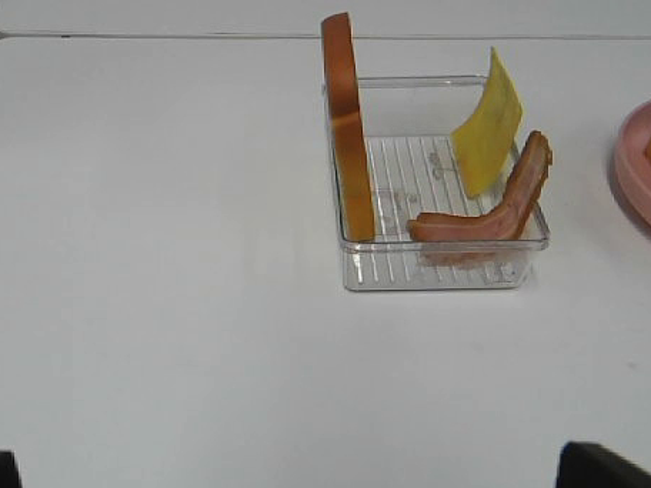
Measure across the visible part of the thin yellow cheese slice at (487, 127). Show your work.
True span ≈ 8.3 cm
Edge pixels: (463, 182), (510, 78)
Span in pixels = sqrt((510 - 463)^2 + (182 - 78)^2) = 114 px
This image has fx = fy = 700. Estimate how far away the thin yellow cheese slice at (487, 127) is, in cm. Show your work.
Distance = focal length * true span / span in pixels = 700 * 8.3 / 114 = 51.0 cm
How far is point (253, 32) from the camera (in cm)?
70.2
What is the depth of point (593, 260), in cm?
50.4
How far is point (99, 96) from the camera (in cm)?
62.9
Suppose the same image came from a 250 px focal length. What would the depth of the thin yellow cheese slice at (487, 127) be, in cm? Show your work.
Distance = focal length * true span / span in pixels = 250 * 8.3 / 114 = 18.2 cm
